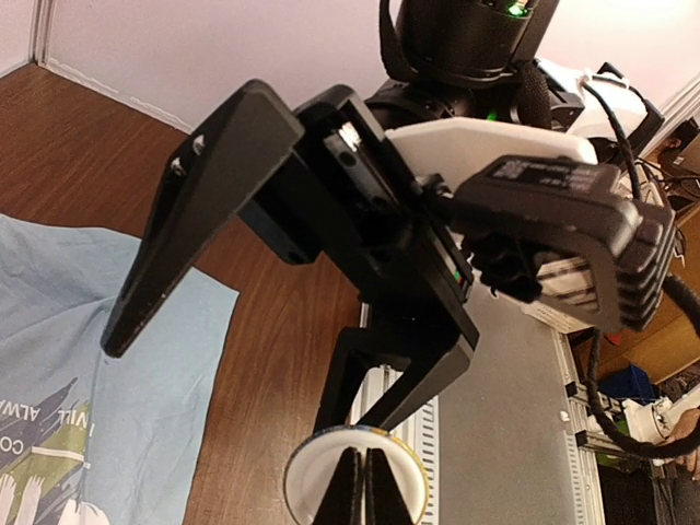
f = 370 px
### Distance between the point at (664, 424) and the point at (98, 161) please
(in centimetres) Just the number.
124.3

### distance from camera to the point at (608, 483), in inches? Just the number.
23.0

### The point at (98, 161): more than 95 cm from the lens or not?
No.

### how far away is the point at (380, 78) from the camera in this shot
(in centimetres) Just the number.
49.6

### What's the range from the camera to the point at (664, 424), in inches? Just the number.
25.3

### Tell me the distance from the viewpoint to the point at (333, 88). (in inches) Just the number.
4.2

